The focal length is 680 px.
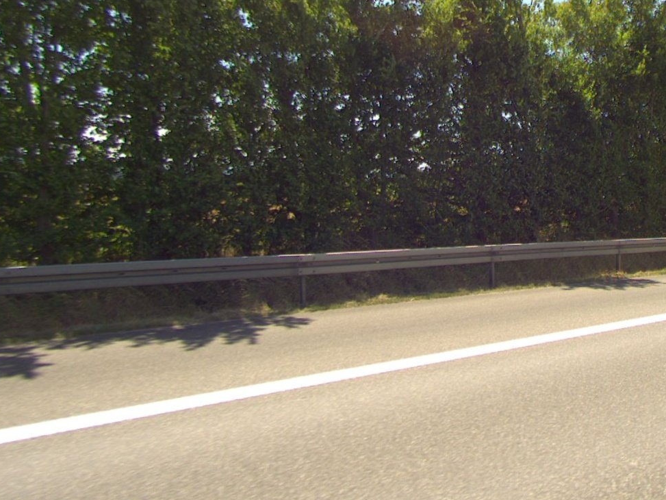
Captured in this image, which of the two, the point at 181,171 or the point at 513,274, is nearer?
the point at 181,171

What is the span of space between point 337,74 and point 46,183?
5510 mm

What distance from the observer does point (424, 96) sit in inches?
699

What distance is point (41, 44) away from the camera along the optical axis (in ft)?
37.2

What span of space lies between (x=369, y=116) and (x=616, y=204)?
7890mm

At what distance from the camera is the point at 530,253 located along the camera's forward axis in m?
13.0

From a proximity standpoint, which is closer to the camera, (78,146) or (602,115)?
(78,146)

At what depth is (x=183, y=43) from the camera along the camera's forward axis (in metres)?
11.8

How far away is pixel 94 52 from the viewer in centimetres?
1212

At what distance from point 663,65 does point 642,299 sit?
11480mm

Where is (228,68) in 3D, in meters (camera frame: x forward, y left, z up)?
(13.54, 1.98, 3.40)

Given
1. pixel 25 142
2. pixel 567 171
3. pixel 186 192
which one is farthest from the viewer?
pixel 567 171

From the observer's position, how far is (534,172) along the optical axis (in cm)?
1644

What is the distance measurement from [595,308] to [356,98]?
722 cm

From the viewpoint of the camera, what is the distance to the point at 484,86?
611 inches

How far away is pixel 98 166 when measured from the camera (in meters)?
11.8

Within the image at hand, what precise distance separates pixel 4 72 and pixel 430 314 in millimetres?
8415

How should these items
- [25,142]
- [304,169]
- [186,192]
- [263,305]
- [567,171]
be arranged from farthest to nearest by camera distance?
[567,171] > [304,169] > [186,192] > [25,142] > [263,305]

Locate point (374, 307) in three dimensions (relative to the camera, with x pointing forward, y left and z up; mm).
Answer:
(9961, -630, -799)

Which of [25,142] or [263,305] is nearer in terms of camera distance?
[263,305]

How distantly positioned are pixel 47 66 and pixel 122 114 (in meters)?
2.22

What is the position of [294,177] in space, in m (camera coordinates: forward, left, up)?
(13.20, 0.69, 1.33)

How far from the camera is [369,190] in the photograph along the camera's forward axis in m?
17.2
